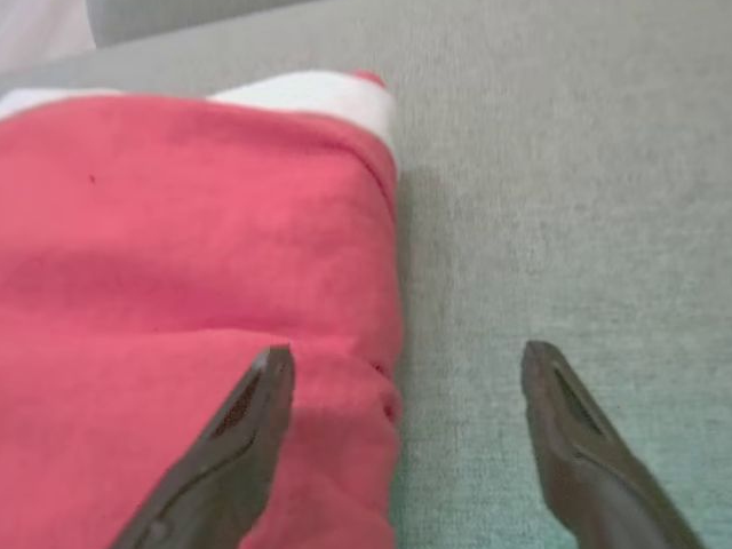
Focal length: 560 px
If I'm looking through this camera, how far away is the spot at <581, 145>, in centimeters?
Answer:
That's 18.1 centimeters.
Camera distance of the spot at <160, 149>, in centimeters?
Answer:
Depth: 14.8 centimeters.
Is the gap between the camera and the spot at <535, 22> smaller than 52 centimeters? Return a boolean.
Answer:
True
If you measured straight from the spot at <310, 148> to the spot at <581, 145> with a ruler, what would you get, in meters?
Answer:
About 0.091 meters.
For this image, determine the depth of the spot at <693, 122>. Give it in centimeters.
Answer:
I'd say 17.7 centimeters.
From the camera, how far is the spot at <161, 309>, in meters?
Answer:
Roughly 0.126 meters.
